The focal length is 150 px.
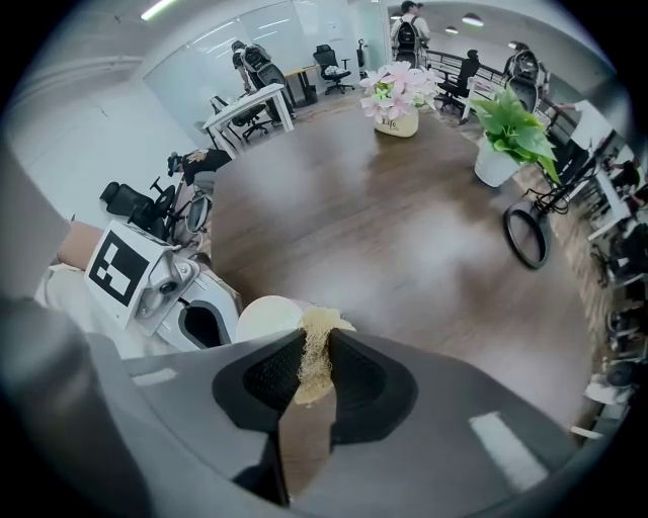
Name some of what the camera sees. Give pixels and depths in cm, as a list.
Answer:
- sponge [315, 348]: 10.6 cm

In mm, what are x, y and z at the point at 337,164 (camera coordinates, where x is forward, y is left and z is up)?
(328, -39, 210)

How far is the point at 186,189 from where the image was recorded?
6.891 feet

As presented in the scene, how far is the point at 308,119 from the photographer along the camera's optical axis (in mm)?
2074

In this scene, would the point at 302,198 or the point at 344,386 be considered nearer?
the point at 344,386

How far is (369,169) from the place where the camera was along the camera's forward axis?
302 mm

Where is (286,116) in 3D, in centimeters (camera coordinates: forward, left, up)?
(132.0, 38.3, 150.1)

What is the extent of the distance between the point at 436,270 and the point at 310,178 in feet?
1.006

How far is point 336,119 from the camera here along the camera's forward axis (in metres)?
0.432

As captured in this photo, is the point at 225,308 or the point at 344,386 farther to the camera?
the point at 225,308

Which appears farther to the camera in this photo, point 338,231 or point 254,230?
point 254,230

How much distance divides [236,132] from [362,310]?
3.616m

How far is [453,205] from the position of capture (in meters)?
0.230

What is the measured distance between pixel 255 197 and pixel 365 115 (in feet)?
1.541

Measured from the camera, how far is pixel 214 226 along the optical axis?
340mm

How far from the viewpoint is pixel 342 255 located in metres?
0.240

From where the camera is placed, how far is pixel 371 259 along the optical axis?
0.228 metres

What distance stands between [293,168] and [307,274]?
27.9 cm
